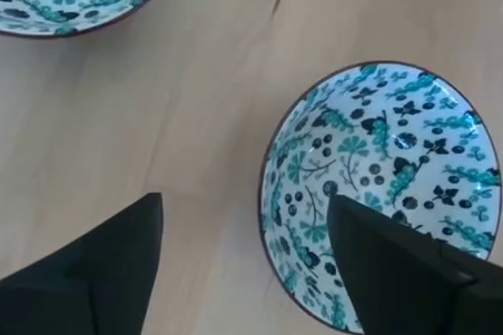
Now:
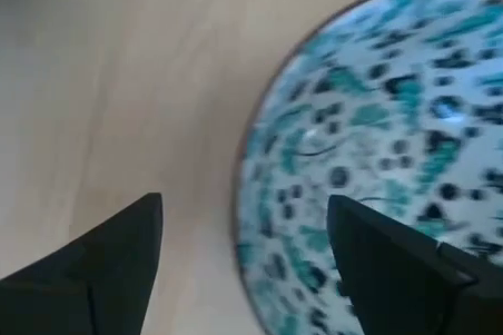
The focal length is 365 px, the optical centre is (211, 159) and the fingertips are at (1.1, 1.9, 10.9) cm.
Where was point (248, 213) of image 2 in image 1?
[267, 205]
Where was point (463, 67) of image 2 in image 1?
[412, 113]
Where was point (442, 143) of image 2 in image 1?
[405, 166]
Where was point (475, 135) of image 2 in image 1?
[426, 161]
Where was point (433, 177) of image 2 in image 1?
[398, 192]
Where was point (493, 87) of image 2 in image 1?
[434, 128]
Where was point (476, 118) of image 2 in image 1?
[425, 149]
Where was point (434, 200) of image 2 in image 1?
[399, 209]
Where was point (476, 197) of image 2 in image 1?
[428, 206]
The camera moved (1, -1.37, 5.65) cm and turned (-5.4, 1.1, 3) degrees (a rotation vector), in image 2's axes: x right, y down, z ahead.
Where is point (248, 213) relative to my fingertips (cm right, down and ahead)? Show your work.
Same point in image 1: (267, 205)
Lens distortion: small
With the camera's turn undone = (267, 205) rotated by (5.4, -1.1, -3) degrees = (261, 168)
Parallax in y = 168 - 213 = -45 px
Pixels from centre = 168 - 159 = 9 px
Depth = (focal length * move down - pixels from centre * move ahead) / parallax = (365 * (-1.37) - 9 * 5.65) / (-45) = (-500.05 - 50.85) / (-45) = -550.9 / (-45) = 12.2 cm
Right of the camera = (x - centre x) * depth / focal length = (248 - 211) * 12.2 / 365 = 1.2 cm
Down from the camera = (y - centre y) * depth / focal length = (213 - 159) * 12.2 / 365 = 1.8 cm
Offset = (right, down, depth) - fingertips = (1.2, 1.8, 12.2) - (1.1, 1.9, 10.9) = (0.1, -0.1, 1.3) cm
Between the fingers? maybe
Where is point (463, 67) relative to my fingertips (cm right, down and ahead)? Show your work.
Same point in image 1: (412, 113)
Lens distortion: small
With the camera's turn undone = (412, 113) rotated by (5.4, -1.1, -3) degrees = (403, 68)
Parallax in x = 403 - 463 = -60 px
Pixels from centre = 403 - 211 = 192 px
Depth = (focal length * move right - pixels from centre * move ahead) / parallax = (365 * 1 - 192 * 5.65) / (-60) = (365 - 1084.8) / (-60) = -719.8 / (-60) = 12.0 cm
Right of the camera = (x - centre x) * depth / focal length = (463 - 211) * 12.0 / 365 = 8.3 cm
Down from the camera = (y - centre y) * depth / focal length = (67 - 159) * 12.0 / 365 = -3.0 cm
Offset = (right, down, depth) - fingertips = (8.3, -3.0, 12.0) - (1.1, 1.9, 10.9) = (7.2, -4.9, 1.1) cm
Between the fingers? no
